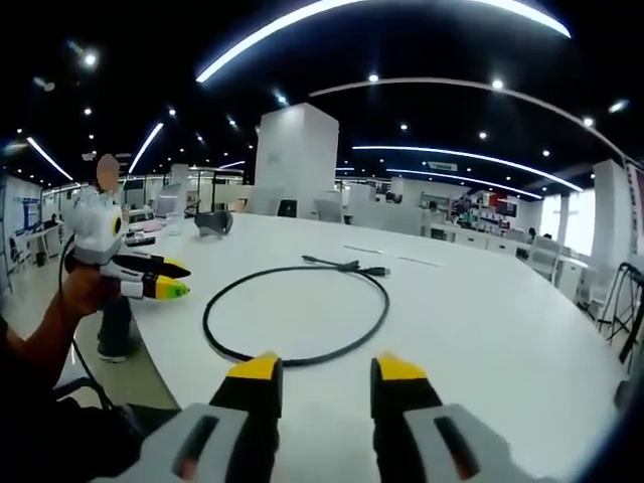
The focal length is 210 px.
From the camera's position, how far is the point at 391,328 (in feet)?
0.76

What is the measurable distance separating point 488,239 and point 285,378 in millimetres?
2542

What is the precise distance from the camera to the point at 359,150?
5.41 meters

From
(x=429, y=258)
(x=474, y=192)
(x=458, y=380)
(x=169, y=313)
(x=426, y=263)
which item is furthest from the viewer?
(x=474, y=192)

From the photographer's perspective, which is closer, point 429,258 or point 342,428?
point 342,428

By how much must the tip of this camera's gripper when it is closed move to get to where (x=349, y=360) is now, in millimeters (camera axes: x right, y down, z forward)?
(12, 39, 48)

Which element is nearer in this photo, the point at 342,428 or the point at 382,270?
the point at 342,428

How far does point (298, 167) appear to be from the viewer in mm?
2974

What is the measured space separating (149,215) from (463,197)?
28.648ft

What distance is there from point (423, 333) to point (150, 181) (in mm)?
8317

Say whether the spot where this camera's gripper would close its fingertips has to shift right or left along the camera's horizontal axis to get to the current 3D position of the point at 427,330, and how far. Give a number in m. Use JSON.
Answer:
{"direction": "right", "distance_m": 0.113}

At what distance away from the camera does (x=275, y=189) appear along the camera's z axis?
171.9 cm

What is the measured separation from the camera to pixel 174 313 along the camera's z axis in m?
0.21

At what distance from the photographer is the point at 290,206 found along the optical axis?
2987 mm

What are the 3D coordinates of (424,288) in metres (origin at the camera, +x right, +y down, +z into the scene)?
(0.183, 0.058, 0.355)

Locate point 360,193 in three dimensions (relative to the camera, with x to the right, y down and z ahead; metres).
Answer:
(0.480, -0.818, 2.645)

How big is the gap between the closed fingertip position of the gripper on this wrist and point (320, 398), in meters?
0.05

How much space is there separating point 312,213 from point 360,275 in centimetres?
289.3

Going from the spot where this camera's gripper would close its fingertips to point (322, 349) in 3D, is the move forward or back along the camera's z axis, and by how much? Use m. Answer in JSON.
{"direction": "forward", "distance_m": 0.062}

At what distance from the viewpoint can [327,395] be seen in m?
0.13

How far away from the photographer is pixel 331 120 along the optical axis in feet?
10.64

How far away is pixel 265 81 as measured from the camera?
2205 mm

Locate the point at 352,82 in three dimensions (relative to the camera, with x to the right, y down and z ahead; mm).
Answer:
(403, -2441, 2199)

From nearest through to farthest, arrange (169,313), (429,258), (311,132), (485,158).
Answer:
(169,313) < (429,258) < (311,132) < (485,158)

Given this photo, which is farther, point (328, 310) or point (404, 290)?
point (404, 290)

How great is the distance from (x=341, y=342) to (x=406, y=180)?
20.519 ft

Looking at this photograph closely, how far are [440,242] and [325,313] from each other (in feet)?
2.94
